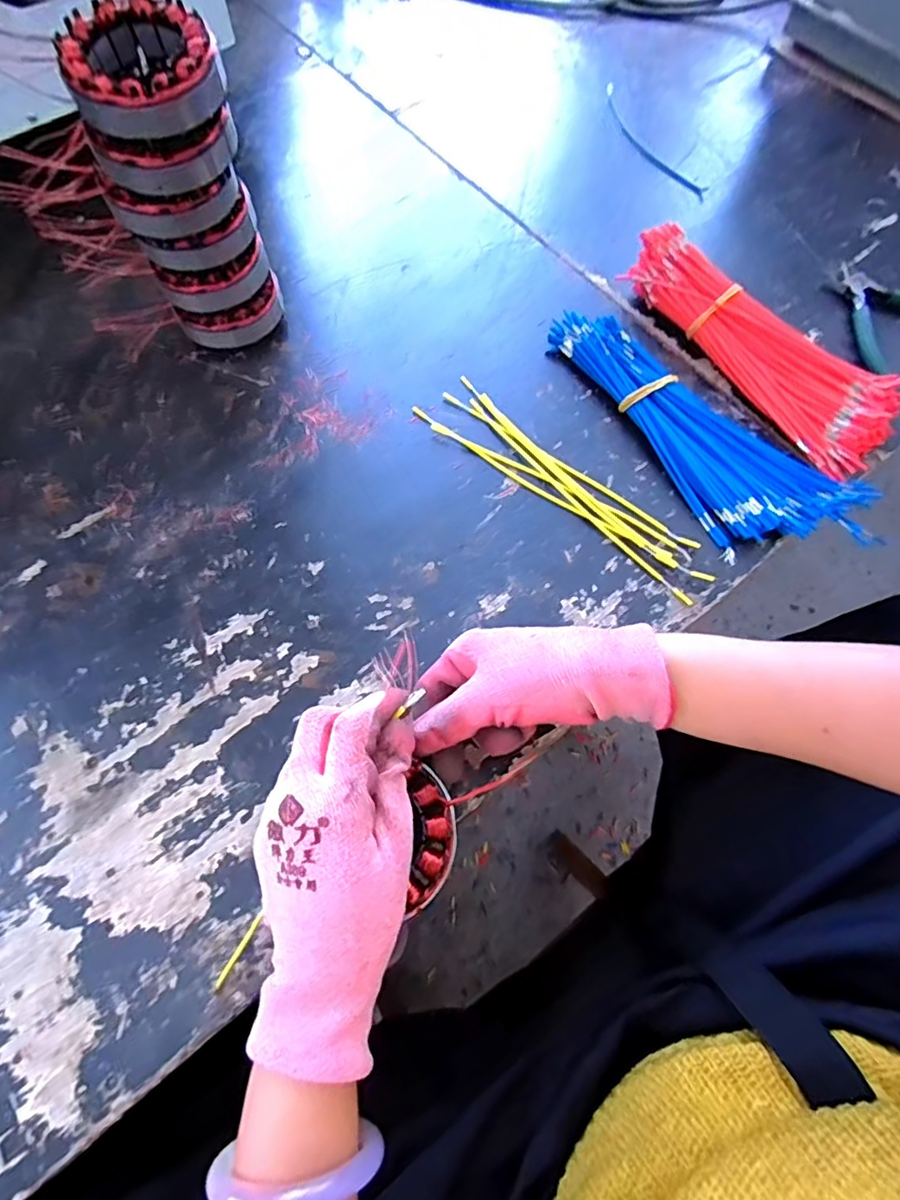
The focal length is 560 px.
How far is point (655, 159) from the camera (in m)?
0.591
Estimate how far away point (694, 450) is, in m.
0.422
